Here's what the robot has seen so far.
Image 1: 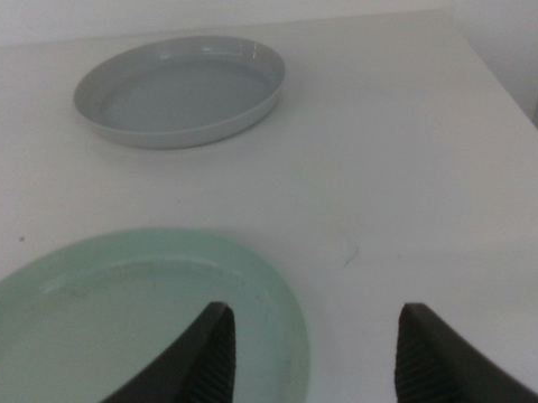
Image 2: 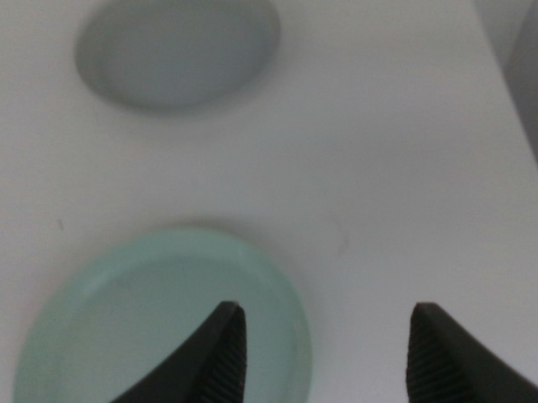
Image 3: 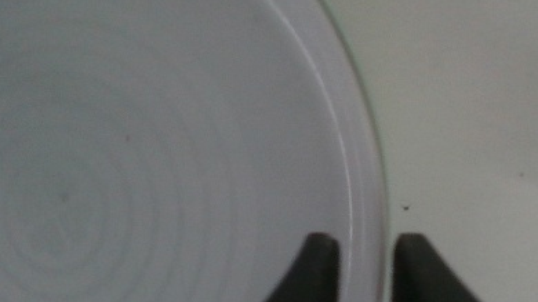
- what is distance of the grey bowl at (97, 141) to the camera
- around 17.9 centimeters
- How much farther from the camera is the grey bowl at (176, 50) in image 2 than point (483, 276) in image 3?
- 30.8 centimeters
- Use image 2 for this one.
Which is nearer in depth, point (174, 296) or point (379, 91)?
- point (174, 296)
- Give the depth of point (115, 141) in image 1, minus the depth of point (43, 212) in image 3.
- 23.0 centimeters
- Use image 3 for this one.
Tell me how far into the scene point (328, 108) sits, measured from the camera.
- around 15.7 centimeters
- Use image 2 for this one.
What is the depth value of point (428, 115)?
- around 41.1 centimeters
